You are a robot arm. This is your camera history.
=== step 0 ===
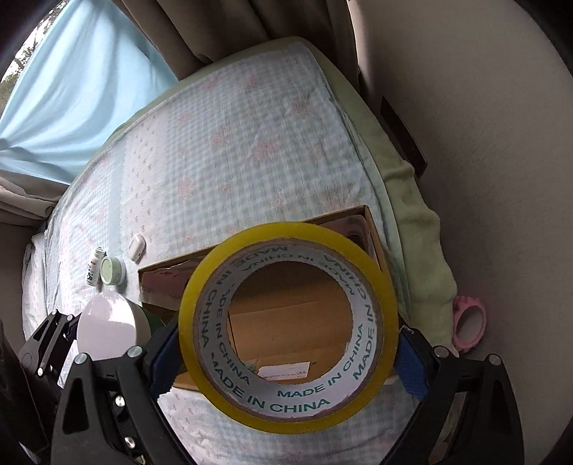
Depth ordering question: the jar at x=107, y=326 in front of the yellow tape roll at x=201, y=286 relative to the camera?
no
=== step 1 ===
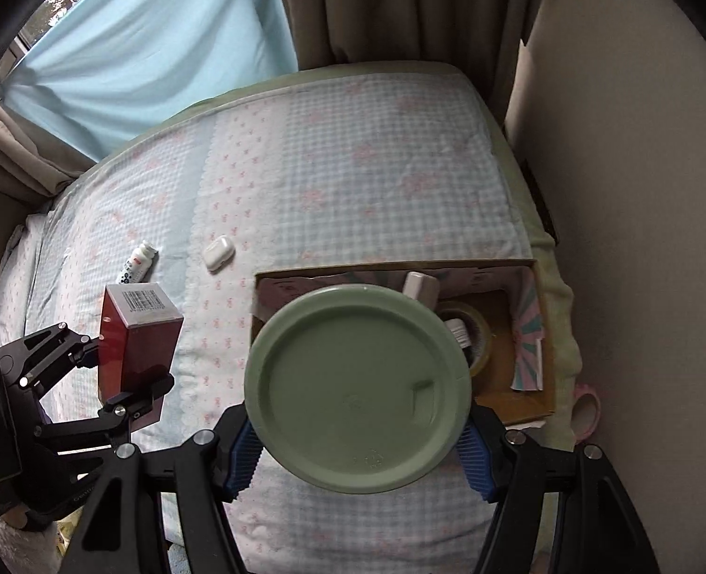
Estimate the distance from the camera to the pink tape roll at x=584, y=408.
Somewhere near 37.2 centimetres.
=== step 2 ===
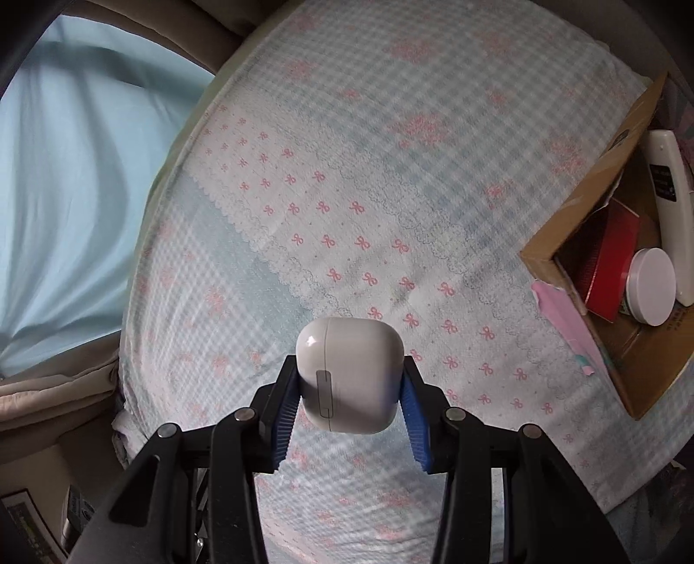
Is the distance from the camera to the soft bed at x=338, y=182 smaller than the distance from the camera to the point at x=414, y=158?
no
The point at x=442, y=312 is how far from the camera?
It's about 26.7 centimetres away.
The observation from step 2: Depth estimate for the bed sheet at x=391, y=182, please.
It's 26.4 centimetres away.
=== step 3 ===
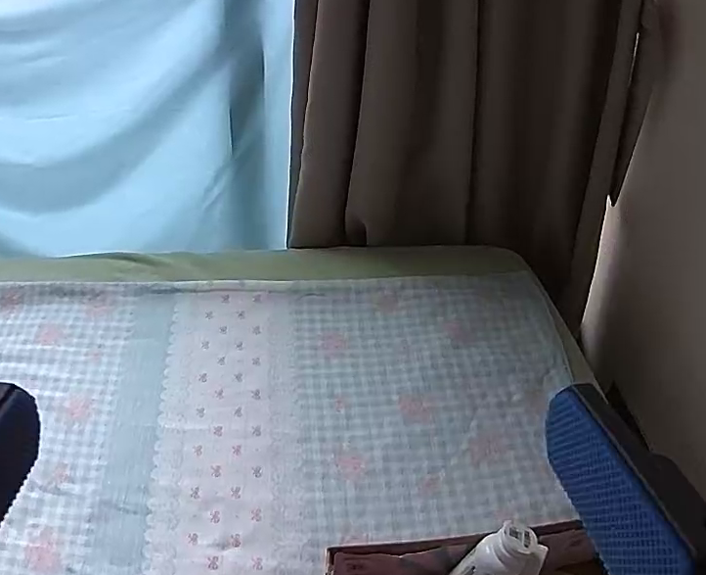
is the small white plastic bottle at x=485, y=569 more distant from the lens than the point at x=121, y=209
no
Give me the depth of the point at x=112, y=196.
Maybe 116.0 centimetres.
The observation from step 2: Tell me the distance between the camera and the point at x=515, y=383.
About 24.1 centimetres.
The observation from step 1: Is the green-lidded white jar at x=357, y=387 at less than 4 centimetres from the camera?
no
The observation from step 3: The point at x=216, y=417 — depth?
74.9 centimetres, roughly.
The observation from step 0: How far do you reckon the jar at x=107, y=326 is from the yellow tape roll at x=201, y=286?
Best guess: 10.5 centimetres.
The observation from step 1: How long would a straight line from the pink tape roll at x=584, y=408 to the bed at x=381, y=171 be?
That's roughly 56.5 centimetres.
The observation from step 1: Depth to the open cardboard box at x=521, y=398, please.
Around 27.3 centimetres.
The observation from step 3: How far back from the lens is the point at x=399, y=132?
It's about 94.2 centimetres away.
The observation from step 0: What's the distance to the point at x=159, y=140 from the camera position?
Looks like 44.0 centimetres.
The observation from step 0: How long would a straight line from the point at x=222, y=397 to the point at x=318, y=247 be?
8.1 centimetres or so.
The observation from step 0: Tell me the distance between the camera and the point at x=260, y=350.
30.1 centimetres from the camera.
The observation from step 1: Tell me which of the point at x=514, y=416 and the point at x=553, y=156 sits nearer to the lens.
The point at x=514, y=416 is nearer.
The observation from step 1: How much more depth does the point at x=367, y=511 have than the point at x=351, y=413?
Approximately 21.6 centimetres.
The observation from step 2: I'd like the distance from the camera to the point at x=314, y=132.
I'd say 29.1 centimetres.
